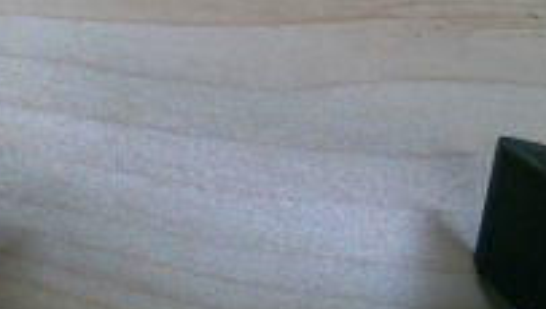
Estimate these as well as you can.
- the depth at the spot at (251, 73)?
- 15.7 centimeters
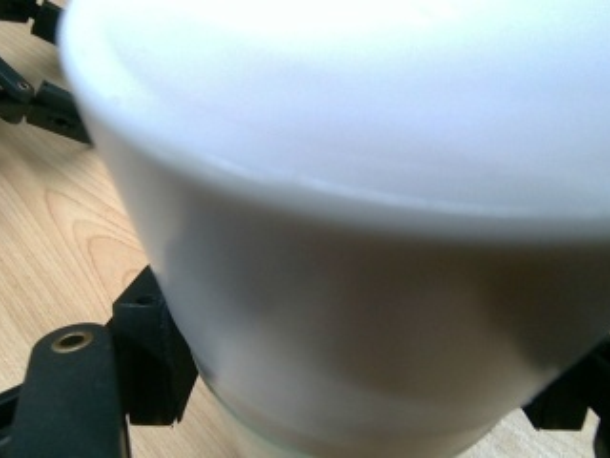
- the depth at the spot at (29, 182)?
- 18.9 centimeters
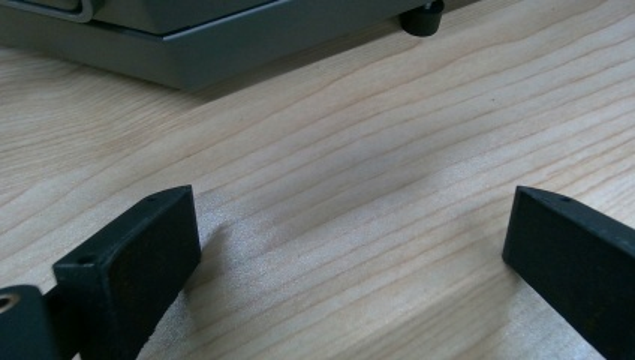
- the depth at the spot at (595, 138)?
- 15.6 centimeters
